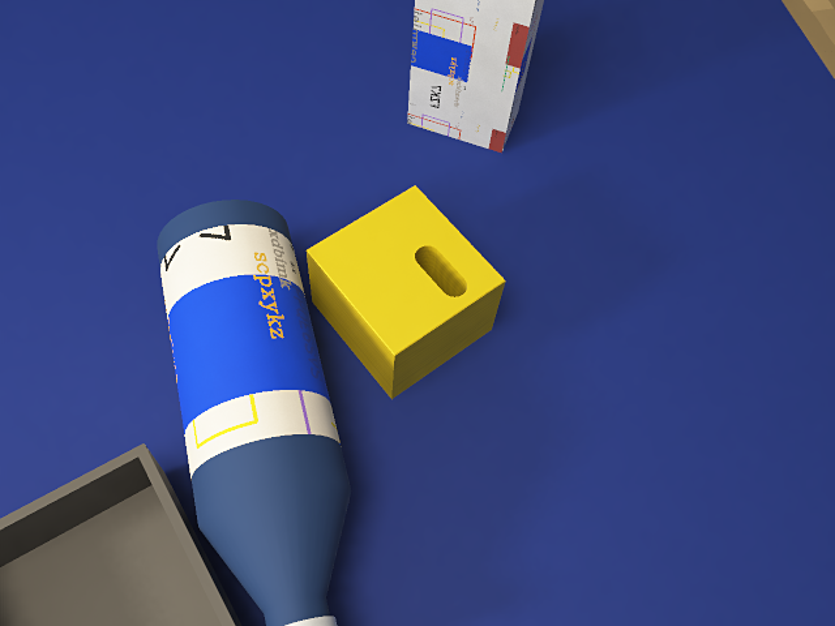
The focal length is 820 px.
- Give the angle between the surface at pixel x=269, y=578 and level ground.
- approx. 35 degrees
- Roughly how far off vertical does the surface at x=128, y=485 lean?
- approx. 0 degrees
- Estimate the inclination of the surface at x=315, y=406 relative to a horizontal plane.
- approx. 51 degrees
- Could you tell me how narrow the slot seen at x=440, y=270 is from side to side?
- approx. 1.3 cm
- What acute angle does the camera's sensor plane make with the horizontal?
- approx. 29 degrees
